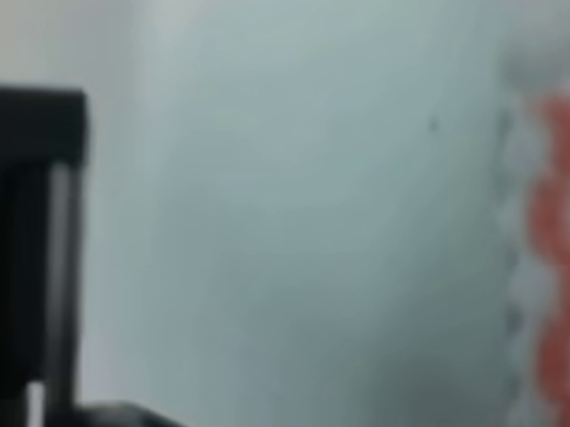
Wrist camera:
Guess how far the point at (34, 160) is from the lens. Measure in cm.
It's 16.3 cm away.
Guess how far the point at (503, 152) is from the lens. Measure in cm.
It's 19.3 cm away.
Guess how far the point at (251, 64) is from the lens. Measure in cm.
It's 21.9 cm away.
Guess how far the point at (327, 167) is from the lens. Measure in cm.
It's 21.1 cm away.
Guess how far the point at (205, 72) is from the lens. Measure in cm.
It's 22.3 cm away.
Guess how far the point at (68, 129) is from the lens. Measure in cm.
It's 16.5 cm away.
